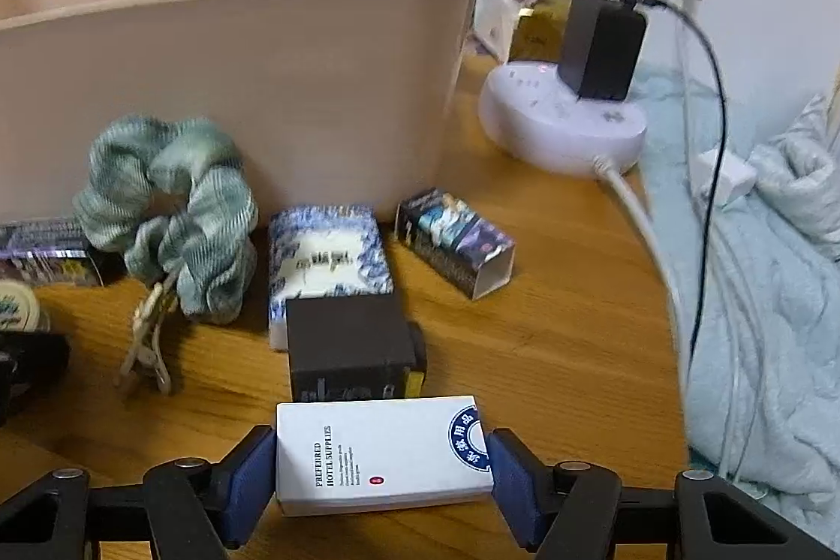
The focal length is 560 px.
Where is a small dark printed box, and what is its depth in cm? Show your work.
Pixel: (453, 242)
Edge pixels: (404, 201), (507, 281)
Apparent span = √((507 − 404)² + (281 − 201)²) = 130 px
Actual span ≈ 5.8 cm
Depth = focal length × actual span ÷ apparent span = 560 × 5.8 ÷ 130 = 25.0 cm
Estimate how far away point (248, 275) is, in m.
0.187
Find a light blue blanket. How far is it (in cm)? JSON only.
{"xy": [781, 294], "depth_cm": 39.5}
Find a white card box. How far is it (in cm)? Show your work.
Pixel: (381, 455)
Edge pixels: (380, 400), (385, 511)
Apparent span = √((385 − 380)² + (511 − 400)²) = 111 px
Actual span ≈ 3.0 cm
Depth = focal length × actual span ÷ apparent span = 560 × 3.0 ÷ 111 = 15.1 cm
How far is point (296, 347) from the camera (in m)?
0.177
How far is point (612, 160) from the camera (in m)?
0.311
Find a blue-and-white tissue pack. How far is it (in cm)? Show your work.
Pixel: (329, 254)
Edge pixels: (269, 278), (391, 278)
Apparent span = 391 − 269 = 122 px
Actual span ≈ 4.7 cm
Depth = focal length × actual span ÷ apparent span = 560 × 4.7 ÷ 122 = 21.6 cm
